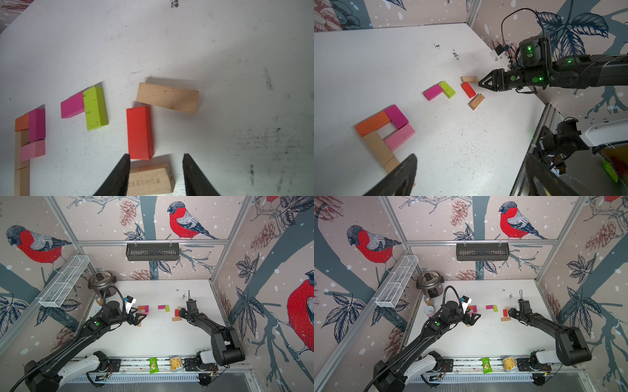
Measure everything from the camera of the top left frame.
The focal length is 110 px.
From fingertips to the plain wood block at (166,98), what's the distance?
(A) 0.198 m (B) 0.062 m (C) 0.134 m (D) 0.091 m
(B)
How much should the claw move across and up or down to aim at the engraved wood block at (150,180)?
(A) 0.007 m left, then 0.050 m up (B) 0.007 m left, then 0.050 m down
(B)
Compute the distance along the gripper's forward axis from the finger tips to the red block at (139,133).
(A) 0.027 m (B) 0.043 m
(B)
Checking: how far is the engraved wood block at (150,180) from my camera right now?
(A) 0.273 m (B) 0.127 m
(B)
How far laterally do the gripper fingers have to travel to be aligned with the red block at (139,133)?
(A) 0.022 m left (B) 0.022 m right
(A)
